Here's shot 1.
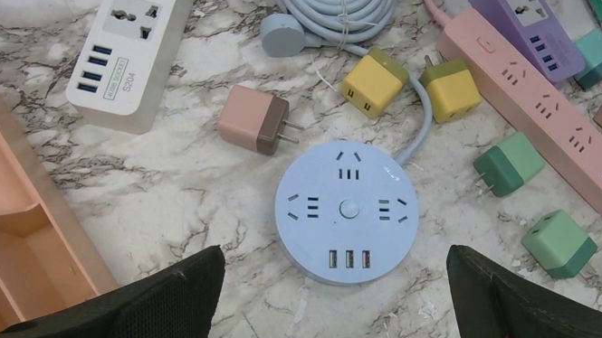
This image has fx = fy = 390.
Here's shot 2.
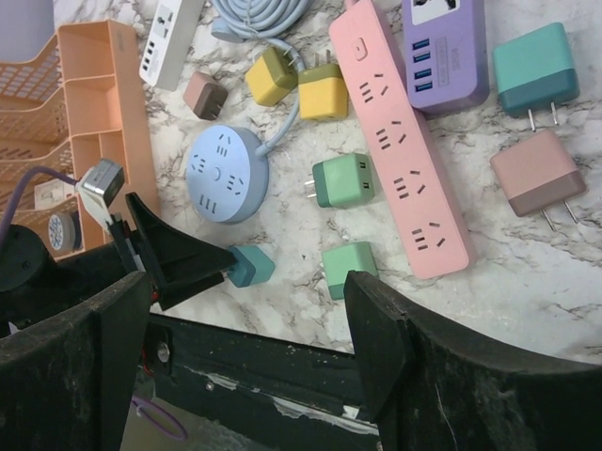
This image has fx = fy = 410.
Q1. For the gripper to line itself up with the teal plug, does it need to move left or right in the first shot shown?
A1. Right

